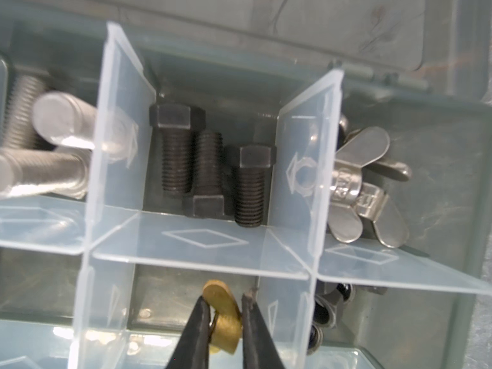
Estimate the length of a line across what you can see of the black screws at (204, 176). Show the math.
Actual size ≈ 3.9 cm
Edges: (202, 131), (206, 217)
Size in the image = √((206 − 202)² + (217 − 131)²) = 86 px
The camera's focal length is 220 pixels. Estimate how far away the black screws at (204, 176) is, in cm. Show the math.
Distance = focal length × actual size ÷ size in the image = 220 × 3.9 ÷ 86 = 10.0 cm
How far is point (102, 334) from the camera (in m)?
0.09
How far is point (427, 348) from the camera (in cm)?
10.1
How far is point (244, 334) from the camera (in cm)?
7.5
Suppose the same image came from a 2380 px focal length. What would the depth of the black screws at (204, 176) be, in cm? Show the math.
Distance = focal length × actual size ÷ size in the image = 2380 × 3.9 ÷ 86 = 107.9 cm
